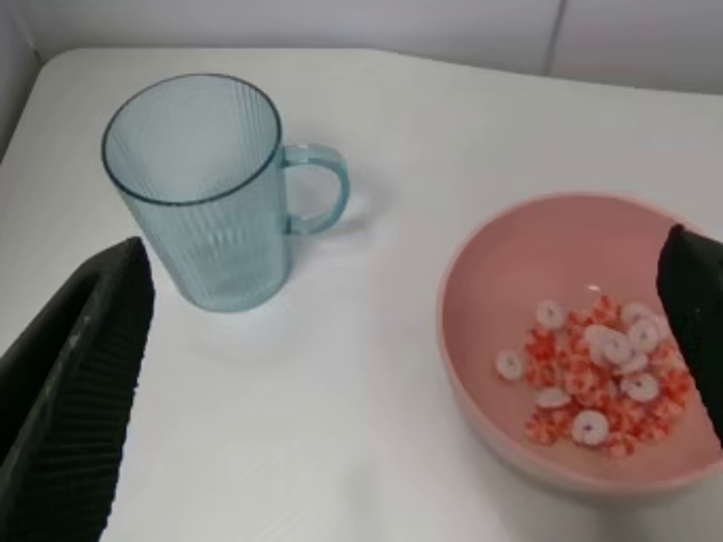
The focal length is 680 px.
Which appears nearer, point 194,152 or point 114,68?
point 194,152

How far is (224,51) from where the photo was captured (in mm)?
523

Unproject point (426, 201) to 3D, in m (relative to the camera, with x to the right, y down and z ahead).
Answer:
(0.041, -0.044, 0.436)

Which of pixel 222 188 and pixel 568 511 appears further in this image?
pixel 222 188

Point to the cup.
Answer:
(203, 192)

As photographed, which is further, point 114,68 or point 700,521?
point 114,68

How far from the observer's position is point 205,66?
1.686 feet

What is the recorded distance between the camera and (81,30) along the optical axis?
1.722ft

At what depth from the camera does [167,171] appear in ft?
1.221

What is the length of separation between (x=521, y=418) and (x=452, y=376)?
75mm

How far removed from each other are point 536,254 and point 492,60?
220 millimetres

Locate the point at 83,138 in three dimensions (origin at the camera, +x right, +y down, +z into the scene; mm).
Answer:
(-195, -93, 474)

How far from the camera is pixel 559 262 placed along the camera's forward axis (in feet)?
1.208

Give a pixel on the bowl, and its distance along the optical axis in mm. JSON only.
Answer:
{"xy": [475, 349], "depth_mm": 350}

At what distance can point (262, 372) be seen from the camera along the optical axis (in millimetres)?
372

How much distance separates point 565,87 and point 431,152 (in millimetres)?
118

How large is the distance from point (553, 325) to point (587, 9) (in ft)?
0.812

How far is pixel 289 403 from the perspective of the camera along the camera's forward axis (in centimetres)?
36.1

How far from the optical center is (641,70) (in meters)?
0.520
